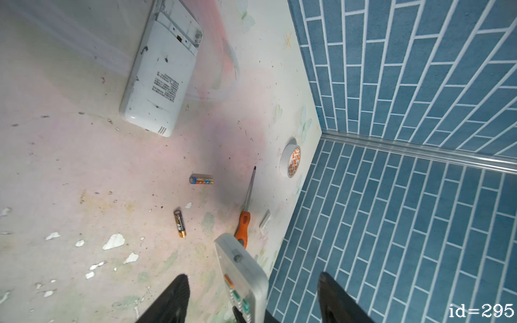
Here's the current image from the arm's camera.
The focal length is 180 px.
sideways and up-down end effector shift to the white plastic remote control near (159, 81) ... 9.4 centimetres left, 8.6 centimetres up
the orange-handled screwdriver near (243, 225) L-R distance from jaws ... 1.5 centimetres left
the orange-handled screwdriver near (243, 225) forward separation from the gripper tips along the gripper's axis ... 26.0 centimetres
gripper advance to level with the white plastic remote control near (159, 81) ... 15.2 centimetres
